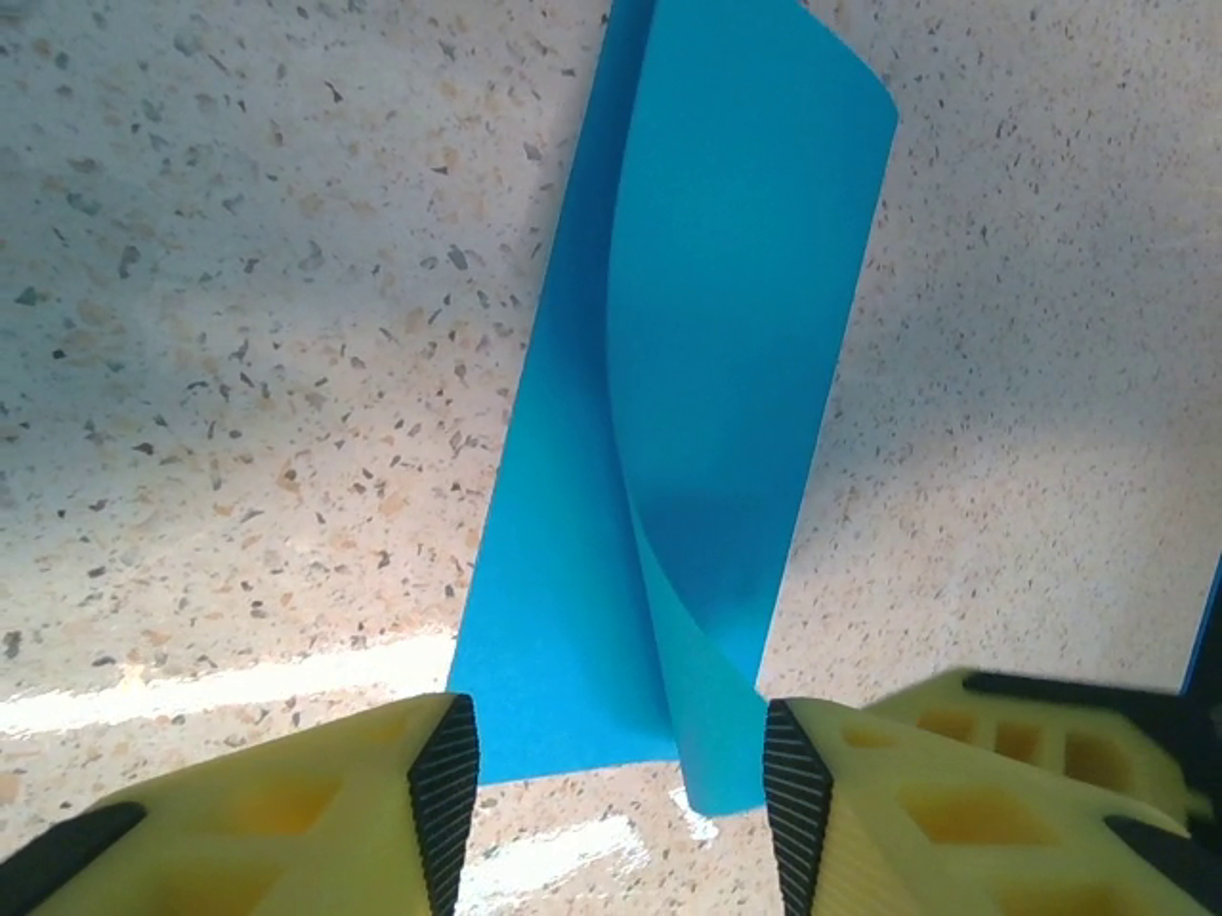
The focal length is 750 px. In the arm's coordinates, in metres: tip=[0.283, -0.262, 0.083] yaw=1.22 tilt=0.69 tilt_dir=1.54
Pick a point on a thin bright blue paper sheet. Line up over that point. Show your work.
Thin bright blue paper sheet: at (736, 144)
Going straight down, the gripper lands at: (397, 550)
Gap right in the image: about 0.089 m
Gap up in the image: about 0.084 m
Image right, in the arm's axes = (cos(yaw), sin(yaw)) = (cos(1.22), sin(1.22)) = (0.344, 0.939)
Image up, in the arm's axes = (-sin(yaw), cos(yaw)) = (-0.939, 0.344)
Move = gap right * image right + gap up * image up = 0.089 * (0.344, 0.939) + 0.084 * (-0.939, 0.344) = (-0.048, 0.112) m
Target = tip + move = (0.283, -0.262) + (-0.048, 0.112) = (0.235, -0.150) m
Length of the move = sqrt((-0.048)^2 + 0.112^2) = 0.122 m
Lined up before the move (within 0.02 m)? 0.122 >= 0.02, so no
